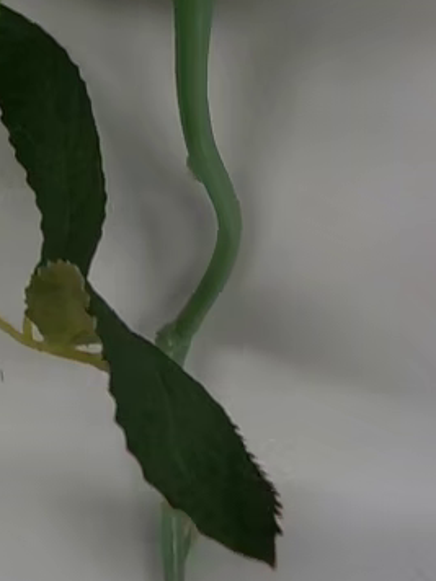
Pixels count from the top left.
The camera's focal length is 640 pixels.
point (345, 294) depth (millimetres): 123
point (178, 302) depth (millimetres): 127
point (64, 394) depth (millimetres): 140
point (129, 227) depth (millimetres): 120
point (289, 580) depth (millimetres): 160
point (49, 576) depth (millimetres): 170
